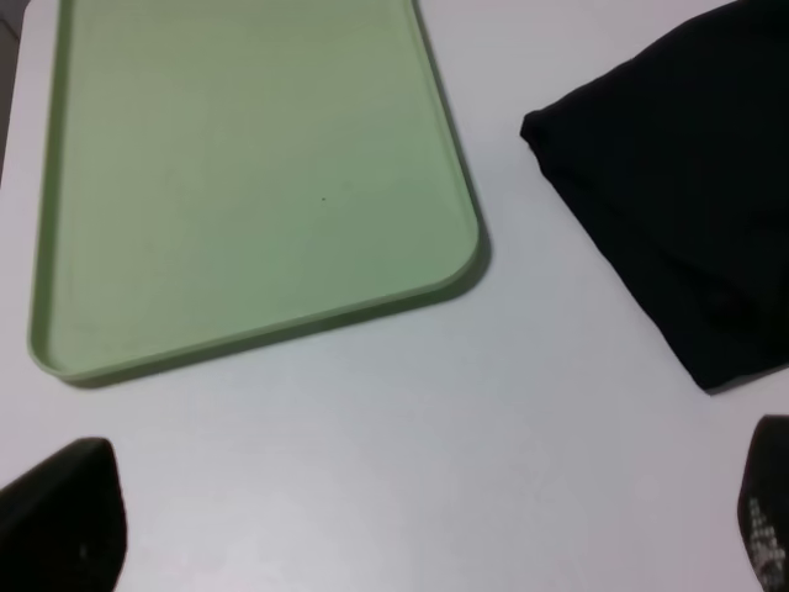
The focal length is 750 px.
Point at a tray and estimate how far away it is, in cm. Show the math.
Pixel: (248, 173)
Edge pixels: (43, 193), (472, 193)
Size in the image = 472 - 43 = 429 px
True size ~ 27.7 cm
Depth = focal length * true size / size in the image = 750 * 27.7 / 429 = 48.4 cm
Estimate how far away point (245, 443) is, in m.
0.39
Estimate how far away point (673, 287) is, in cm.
38.1
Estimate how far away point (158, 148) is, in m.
0.50
